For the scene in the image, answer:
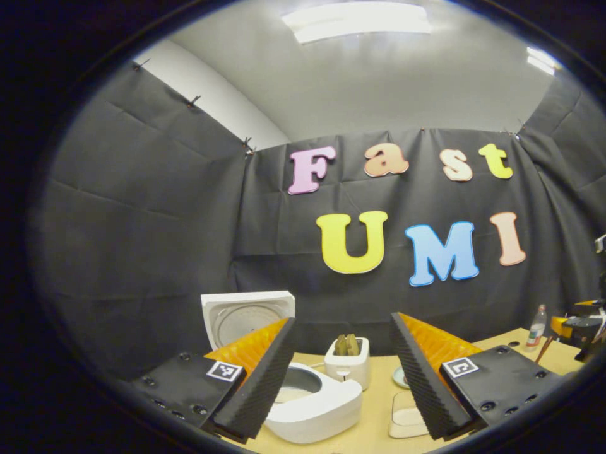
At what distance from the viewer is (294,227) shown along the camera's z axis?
1081 millimetres

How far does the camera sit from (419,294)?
0.716 metres

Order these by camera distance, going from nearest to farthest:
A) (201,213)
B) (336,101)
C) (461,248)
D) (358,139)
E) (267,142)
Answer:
1. (461,248)
2. (201,213)
3. (358,139)
4. (336,101)
5. (267,142)

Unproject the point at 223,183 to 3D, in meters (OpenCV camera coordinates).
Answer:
(-0.512, -0.304, 1.178)

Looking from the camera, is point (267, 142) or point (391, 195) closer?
point (391, 195)

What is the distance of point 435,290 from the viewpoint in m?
0.683

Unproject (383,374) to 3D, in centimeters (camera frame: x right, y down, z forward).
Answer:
(26.8, 63.8, 52.0)

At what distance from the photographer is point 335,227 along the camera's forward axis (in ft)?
3.218

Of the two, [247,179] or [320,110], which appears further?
[320,110]

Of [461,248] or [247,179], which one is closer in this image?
[461,248]

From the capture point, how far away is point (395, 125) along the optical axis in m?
2.285

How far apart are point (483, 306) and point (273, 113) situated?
329.4 centimetres

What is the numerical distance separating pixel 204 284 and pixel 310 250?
1.965ft

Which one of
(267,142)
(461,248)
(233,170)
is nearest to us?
(461,248)

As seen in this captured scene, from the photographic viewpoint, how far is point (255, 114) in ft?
7.666

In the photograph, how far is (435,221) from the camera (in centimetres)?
78.3

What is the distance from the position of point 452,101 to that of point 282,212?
8.134 ft

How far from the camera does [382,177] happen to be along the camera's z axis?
38.17 inches

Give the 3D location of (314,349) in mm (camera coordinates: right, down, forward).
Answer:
(25, 689, 835)

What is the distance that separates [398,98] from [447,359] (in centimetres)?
275.8

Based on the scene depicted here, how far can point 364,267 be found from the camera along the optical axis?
0.865 meters

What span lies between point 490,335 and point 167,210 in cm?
160.0

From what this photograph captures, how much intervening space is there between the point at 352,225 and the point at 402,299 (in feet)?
1.529
